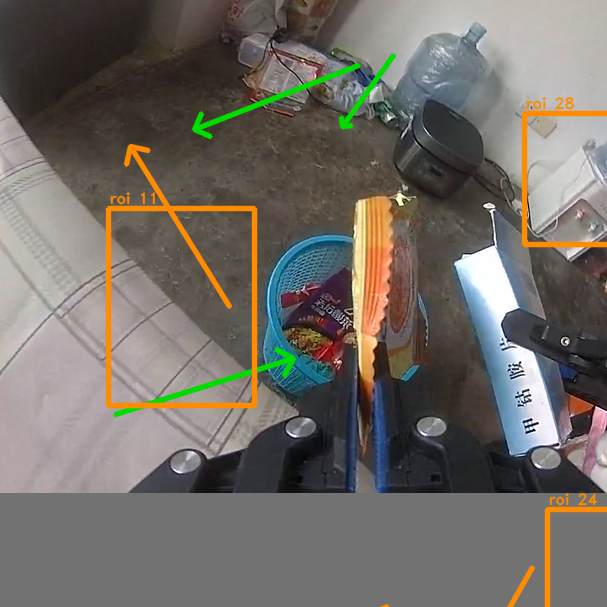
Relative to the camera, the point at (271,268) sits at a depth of 76 cm.
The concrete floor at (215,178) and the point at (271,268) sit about 27 cm from each other.
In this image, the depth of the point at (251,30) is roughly 114 cm.
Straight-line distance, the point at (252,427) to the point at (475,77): 128 cm.
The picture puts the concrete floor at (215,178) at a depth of 85 cm.
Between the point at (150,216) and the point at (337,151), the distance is 57 cm.
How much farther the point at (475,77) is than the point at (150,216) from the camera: 32 cm.
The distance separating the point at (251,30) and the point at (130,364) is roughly 130 cm.
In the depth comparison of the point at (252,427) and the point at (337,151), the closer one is the point at (252,427).
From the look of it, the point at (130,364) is 15 cm from the camera.
